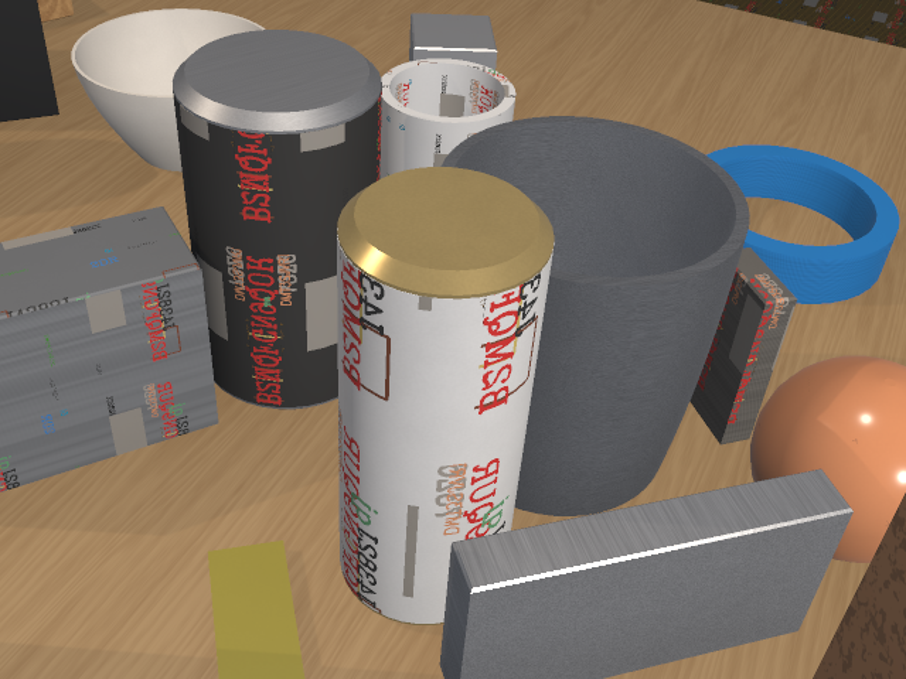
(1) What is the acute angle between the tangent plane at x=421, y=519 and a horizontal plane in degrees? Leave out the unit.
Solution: 90
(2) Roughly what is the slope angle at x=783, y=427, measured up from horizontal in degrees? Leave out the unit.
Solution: 63
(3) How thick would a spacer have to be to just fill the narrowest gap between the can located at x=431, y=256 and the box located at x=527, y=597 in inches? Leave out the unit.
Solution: 0.4
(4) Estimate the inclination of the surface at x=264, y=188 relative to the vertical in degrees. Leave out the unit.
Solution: 0
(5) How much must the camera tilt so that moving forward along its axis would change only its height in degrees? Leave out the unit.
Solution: 50
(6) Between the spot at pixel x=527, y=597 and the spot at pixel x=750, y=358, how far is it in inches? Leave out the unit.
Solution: 5.4
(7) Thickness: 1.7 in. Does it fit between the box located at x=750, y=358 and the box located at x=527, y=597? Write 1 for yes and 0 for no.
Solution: 1
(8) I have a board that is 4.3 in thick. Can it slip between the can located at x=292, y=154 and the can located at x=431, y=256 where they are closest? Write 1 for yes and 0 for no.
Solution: 0
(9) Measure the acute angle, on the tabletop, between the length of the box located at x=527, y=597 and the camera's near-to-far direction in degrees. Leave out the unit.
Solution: 70
